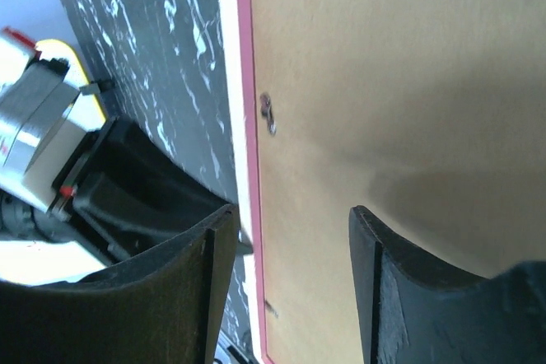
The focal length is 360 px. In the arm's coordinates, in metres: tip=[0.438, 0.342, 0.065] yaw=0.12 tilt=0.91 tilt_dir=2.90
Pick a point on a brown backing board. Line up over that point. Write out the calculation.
Brown backing board: pixel (459, 80)
Going straight down, the gripper lands at: (357, 176)
Offset right in the picture ~ 0.037 m
Offset up in the picture ~ 0.057 m
Picture right, in the arm's axes = (cos(yaw), sin(yaw)) = (cos(0.12), sin(0.12)) = (0.993, 0.120)
Picture up, in the arm's axes = (-sin(yaw), cos(yaw)) = (-0.120, 0.993)
Move = offset right * picture right + offset up * picture up = 0.037 * (0.993, 0.120) + 0.057 * (-0.120, 0.993) = (0.030, 0.061) m
Goal = tip + move = (0.438, 0.342) + (0.030, 0.061) = (0.468, 0.403) m
Distance to move = sqrt(0.030**2 + 0.061**2) = 0.068 m
Already lined up (within 0.02 m)? 0.068 >= 0.02, so no
